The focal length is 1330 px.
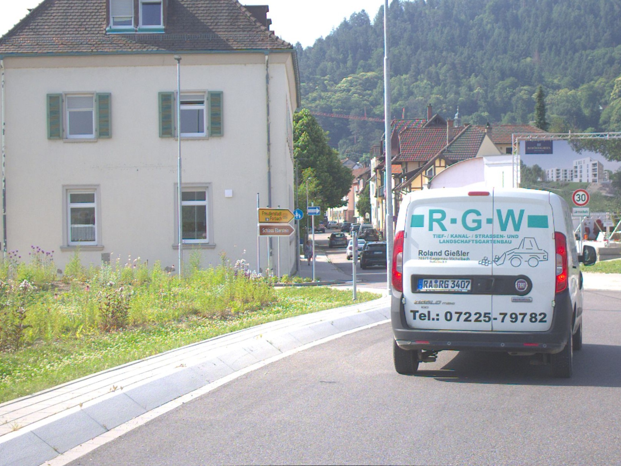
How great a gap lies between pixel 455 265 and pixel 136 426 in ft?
12.4

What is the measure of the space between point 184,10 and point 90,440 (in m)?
43.5

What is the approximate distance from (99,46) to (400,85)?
26.9m

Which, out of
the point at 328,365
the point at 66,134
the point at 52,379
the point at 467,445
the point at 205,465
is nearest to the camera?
the point at 205,465

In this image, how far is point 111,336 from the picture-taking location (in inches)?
673

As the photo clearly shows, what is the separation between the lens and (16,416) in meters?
9.31

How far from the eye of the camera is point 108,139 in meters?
50.3

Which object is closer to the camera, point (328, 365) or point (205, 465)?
point (205, 465)

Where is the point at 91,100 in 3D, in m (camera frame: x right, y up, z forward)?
(-8.33, 4.97, 50.52)

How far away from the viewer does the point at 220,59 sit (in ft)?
165

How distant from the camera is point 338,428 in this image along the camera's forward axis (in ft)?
32.0

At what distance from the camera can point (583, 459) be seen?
8.50 metres

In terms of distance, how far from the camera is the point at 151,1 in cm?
5080

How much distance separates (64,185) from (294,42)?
403 inches

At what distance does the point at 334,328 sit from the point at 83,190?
112 ft

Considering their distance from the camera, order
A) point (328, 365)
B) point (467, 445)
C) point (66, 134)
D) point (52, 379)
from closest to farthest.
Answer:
1. point (467, 445)
2. point (52, 379)
3. point (328, 365)
4. point (66, 134)

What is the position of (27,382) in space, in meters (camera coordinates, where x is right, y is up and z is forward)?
(-2.42, -1.27, 11.39)

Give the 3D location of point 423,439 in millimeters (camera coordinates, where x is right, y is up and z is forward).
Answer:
(796, -1442, 9369)

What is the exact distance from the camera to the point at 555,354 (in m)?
12.1

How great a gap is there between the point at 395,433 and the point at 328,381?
322 centimetres

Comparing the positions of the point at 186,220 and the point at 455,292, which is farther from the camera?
the point at 186,220

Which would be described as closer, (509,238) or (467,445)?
(467,445)

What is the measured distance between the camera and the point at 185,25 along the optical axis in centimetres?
5088
